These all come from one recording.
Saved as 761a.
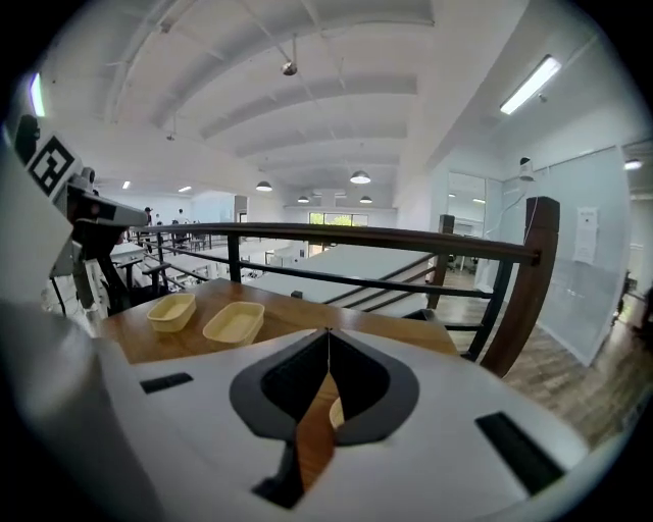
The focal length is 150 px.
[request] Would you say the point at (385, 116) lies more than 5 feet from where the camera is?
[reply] yes
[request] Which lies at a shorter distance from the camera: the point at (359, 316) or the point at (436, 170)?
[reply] the point at (359, 316)
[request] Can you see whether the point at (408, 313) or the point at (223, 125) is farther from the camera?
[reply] the point at (223, 125)
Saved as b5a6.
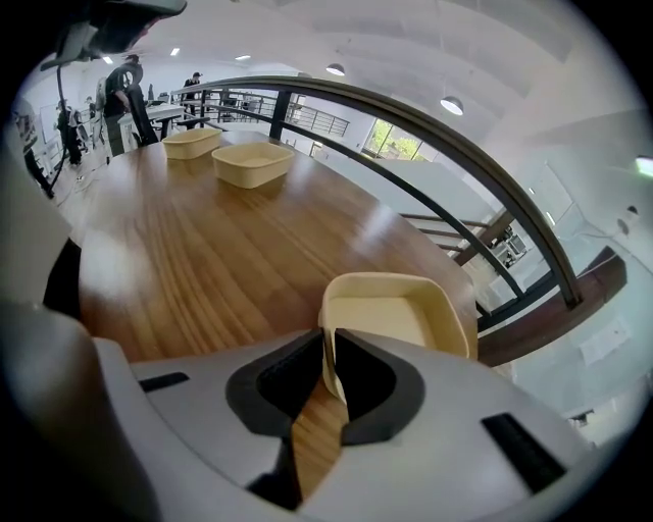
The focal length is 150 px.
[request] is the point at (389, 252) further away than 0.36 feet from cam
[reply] yes
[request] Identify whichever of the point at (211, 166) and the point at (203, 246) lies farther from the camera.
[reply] the point at (211, 166)
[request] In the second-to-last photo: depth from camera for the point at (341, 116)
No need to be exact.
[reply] 10 feet
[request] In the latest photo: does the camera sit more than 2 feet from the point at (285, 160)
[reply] no
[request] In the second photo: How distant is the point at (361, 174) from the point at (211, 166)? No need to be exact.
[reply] 7 feet
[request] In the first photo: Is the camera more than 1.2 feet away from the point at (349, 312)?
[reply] yes
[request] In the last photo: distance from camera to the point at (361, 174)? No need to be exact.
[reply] 7 feet
